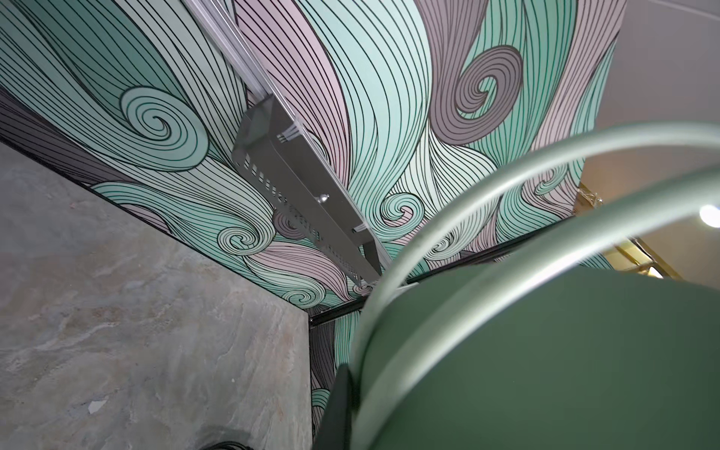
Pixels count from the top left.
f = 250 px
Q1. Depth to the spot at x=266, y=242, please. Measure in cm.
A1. Around 68.7 cm.

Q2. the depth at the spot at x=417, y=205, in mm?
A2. Around 662 mm.

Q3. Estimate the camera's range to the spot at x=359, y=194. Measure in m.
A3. Roughly 0.607 m.

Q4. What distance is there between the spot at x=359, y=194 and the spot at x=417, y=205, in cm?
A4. I get 16.4 cm.

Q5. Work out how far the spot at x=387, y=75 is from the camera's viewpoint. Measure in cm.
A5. I'd say 42.6 cm.

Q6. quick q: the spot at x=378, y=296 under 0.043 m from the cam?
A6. no

